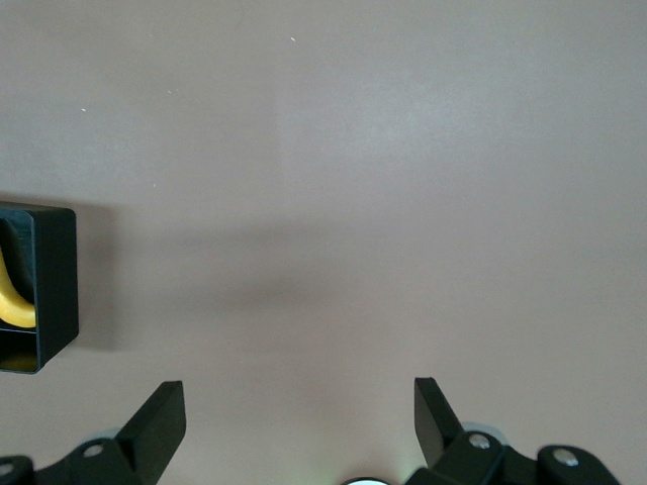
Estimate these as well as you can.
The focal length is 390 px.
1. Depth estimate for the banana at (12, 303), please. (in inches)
23.7 in
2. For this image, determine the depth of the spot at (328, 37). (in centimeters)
56.0 cm
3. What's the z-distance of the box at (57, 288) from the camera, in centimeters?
58.1 cm
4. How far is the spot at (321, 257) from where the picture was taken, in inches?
24.6 in
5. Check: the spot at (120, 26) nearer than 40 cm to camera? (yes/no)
no
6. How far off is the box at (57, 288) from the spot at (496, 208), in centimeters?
67.7 cm
